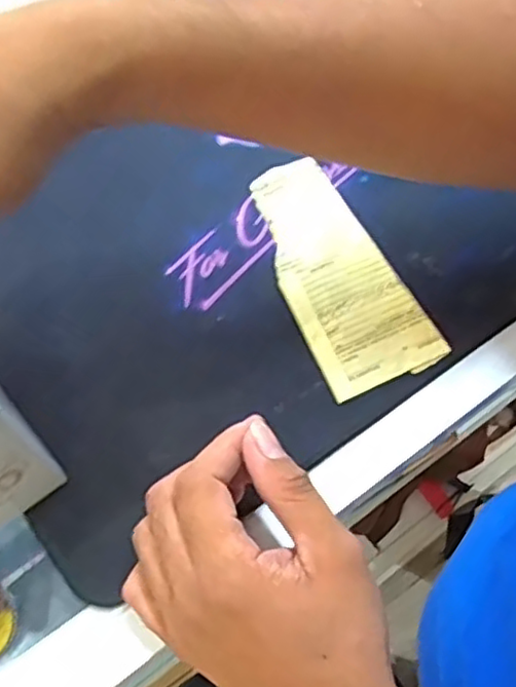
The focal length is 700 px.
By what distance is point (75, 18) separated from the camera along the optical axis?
24.8cm

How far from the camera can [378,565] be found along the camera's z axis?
3.449ft

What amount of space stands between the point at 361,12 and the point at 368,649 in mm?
249

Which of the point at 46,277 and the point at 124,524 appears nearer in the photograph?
the point at 124,524

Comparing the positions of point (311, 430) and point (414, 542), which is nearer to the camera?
point (311, 430)

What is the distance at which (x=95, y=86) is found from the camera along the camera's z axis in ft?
0.84

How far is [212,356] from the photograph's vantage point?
0.39 m

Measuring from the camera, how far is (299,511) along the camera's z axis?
29.0cm

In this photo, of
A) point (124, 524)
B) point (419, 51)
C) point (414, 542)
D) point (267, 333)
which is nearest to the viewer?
point (419, 51)

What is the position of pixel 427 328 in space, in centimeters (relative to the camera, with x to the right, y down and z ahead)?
(9.6, -0.8, 38.9)

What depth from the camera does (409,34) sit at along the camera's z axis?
0.27m

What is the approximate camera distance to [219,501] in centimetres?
28.8

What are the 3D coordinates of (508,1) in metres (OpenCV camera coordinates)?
(0.096, -0.130, 0.267)

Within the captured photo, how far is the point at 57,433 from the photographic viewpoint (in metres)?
0.37

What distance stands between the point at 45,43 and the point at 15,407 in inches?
7.75

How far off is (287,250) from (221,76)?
0.509ft

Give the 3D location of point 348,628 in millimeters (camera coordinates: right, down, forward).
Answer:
(37, 116, 276)

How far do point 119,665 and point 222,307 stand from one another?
7.67 inches

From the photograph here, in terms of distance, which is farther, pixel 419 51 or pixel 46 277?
pixel 46 277

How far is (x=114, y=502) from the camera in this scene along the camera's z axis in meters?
0.35

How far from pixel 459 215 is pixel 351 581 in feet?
0.79

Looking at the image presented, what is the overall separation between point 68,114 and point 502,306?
257 millimetres

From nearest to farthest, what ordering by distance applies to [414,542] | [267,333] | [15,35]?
[15,35], [267,333], [414,542]
